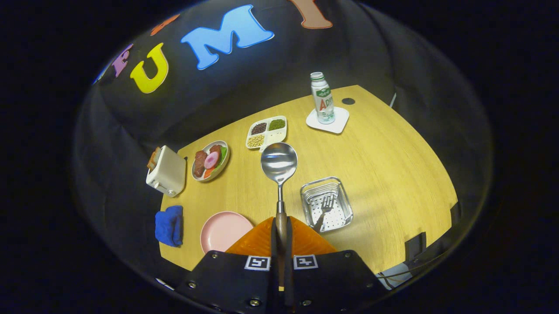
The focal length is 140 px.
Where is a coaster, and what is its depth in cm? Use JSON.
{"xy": [337, 124], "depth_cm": 43.0}
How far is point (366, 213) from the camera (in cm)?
25.1
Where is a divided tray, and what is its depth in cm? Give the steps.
Position in the image: (267, 132)
Edges: (245, 143), (287, 122)
Size in the image = √((287 - 245)² + (143 - 122)²) = 47 px
Actual size ≈ 17.9 cm
Distance = focal length · actual size / size in the image = 140 · 17.9 / 47 = 53.3 cm
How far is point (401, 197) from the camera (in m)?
0.23
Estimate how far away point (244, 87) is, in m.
0.54
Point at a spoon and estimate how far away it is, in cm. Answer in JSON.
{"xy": [279, 174], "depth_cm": 14.9}
